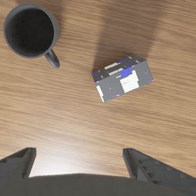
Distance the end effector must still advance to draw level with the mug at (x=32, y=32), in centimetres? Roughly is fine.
That'd be 37 centimetres.
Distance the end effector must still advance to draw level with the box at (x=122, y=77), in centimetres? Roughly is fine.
That'd be 30 centimetres.
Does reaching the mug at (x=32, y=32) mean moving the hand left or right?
I'd say left.
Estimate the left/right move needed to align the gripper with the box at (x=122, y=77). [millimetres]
Estimate: 81 millimetres to the right.
